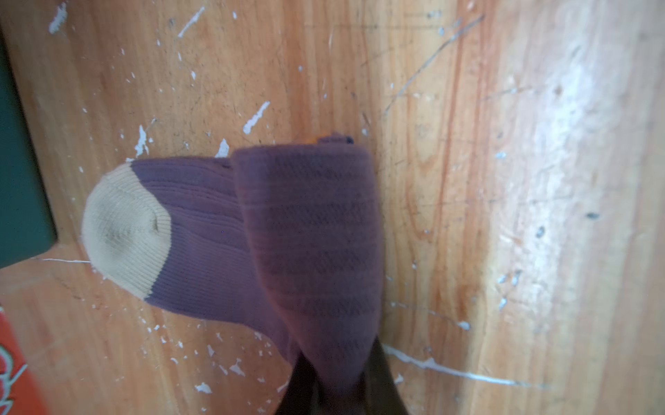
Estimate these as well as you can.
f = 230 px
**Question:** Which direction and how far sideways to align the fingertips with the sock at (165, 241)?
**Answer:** I'd say 9.5 cm left.

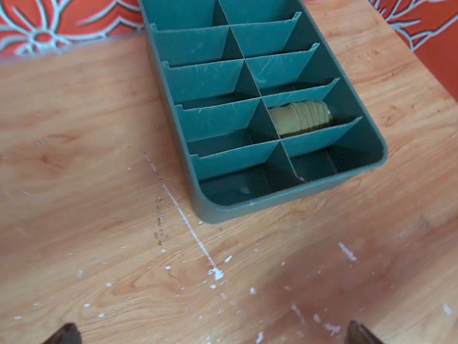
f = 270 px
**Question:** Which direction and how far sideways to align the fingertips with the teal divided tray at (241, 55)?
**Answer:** I'd say 4.8 cm right.

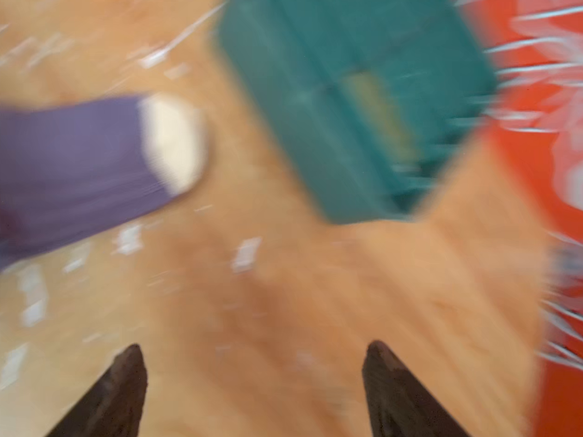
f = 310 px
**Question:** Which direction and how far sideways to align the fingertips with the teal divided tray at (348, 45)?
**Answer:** I'd say 9.5 cm right.

